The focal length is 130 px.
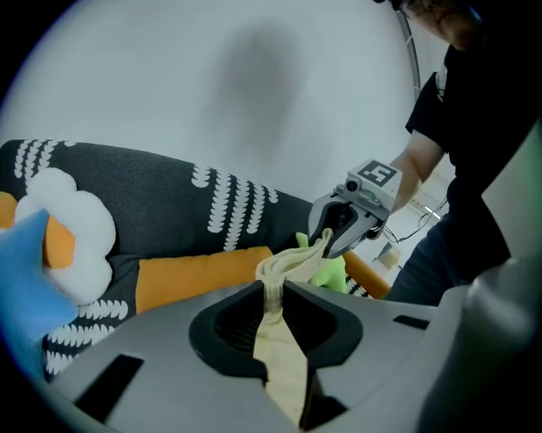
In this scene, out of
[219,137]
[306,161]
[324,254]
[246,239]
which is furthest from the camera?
[306,161]

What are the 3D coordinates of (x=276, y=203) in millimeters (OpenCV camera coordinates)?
(21, -53, 493)

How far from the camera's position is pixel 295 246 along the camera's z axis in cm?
65.7

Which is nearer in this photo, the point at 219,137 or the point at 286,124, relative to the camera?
the point at 219,137

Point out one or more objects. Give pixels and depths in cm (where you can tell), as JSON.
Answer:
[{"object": "cloth", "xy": [273, 297], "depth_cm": 10.0}, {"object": "white cloud pillow", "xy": [69, 232]}]

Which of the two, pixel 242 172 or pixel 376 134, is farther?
pixel 376 134

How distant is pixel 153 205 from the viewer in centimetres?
25.3

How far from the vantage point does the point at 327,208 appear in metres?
0.191

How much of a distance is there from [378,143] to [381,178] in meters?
1.132

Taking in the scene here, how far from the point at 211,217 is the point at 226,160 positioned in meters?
0.193

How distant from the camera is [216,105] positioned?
27.6 centimetres

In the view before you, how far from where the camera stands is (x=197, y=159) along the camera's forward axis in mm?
337

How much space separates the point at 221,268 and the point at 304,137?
1.856 feet

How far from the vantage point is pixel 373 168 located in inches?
7.00

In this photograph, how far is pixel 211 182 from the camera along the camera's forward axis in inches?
13.09

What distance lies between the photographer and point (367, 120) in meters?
0.597

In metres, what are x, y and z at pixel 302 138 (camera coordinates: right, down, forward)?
(0.133, -0.331, 0.479)

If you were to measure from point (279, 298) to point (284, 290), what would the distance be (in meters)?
0.012
